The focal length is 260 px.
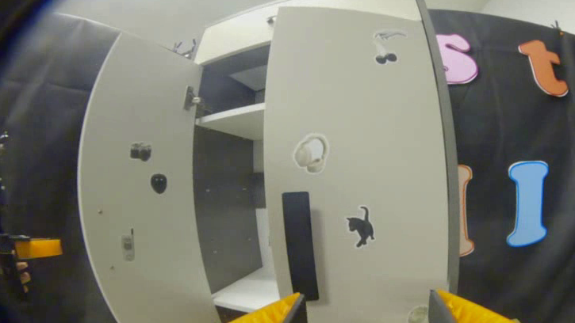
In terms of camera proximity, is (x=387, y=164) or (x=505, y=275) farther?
(x=505, y=275)

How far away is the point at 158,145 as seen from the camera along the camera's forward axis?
43.8 cm

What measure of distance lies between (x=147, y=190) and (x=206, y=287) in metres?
0.278

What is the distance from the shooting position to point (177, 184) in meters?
0.480

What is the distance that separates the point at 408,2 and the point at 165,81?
0.517 m

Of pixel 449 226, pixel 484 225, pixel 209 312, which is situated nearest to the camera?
pixel 449 226

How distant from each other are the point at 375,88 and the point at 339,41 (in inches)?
4.01

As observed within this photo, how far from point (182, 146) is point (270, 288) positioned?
44.7 centimetres

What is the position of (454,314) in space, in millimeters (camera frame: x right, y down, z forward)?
(78, 87, 83)

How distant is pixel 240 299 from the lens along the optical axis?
1.684ft

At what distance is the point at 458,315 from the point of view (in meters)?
0.082

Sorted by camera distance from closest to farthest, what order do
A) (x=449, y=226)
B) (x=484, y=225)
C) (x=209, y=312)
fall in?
1. (x=449, y=226)
2. (x=209, y=312)
3. (x=484, y=225)

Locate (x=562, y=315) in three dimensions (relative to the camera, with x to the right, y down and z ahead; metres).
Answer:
(1.027, 0.687, 0.348)

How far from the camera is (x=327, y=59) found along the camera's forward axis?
0.342 meters

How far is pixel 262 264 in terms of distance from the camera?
778 mm

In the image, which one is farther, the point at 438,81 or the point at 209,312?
the point at 209,312

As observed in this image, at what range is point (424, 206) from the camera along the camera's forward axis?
32.8cm

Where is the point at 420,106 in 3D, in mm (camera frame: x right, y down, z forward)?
(198, -103, 345)

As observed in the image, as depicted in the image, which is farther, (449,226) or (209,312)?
(209,312)

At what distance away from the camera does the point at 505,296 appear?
0.507 metres

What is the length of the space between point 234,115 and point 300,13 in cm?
26.8

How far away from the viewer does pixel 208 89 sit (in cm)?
59.2

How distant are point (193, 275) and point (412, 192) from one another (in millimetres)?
468
